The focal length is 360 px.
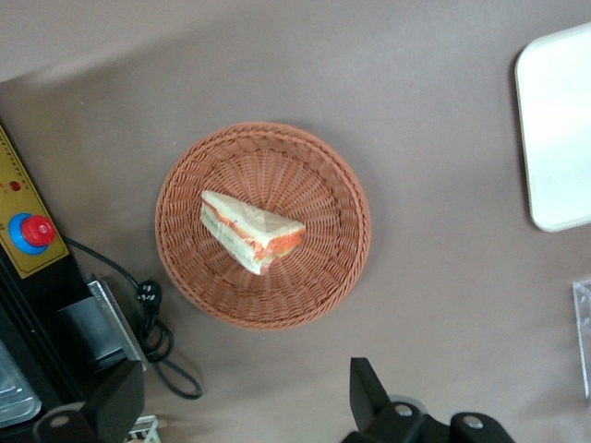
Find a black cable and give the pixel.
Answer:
[148,323]

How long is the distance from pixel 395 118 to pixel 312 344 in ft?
1.214

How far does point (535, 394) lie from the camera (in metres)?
0.596

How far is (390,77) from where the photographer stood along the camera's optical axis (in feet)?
1.594

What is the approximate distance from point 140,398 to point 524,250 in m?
0.567

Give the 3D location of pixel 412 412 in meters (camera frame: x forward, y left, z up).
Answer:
(0.106, -0.034, -0.055)

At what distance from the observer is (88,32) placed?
0.479 meters

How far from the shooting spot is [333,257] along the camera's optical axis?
53.0cm

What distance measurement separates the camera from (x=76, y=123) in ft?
1.662

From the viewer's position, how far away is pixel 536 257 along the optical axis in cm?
54.0

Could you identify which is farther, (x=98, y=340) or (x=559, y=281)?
(x=559, y=281)

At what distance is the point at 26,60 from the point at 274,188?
14.98 inches

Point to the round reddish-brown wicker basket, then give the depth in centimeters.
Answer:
(277, 309), 52.3 centimeters

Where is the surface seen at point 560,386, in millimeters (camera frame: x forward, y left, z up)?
(592, -435, -265)

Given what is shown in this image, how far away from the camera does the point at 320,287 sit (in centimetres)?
52.1

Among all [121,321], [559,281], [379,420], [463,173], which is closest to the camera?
[379,420]

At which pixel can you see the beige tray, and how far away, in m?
(263,295), 0.536 m

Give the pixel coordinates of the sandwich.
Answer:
[251, 228]

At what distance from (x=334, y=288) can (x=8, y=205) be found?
440 millimetres

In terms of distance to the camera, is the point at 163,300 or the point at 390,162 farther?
the point at 163,300

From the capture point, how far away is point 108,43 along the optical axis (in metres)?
0.482
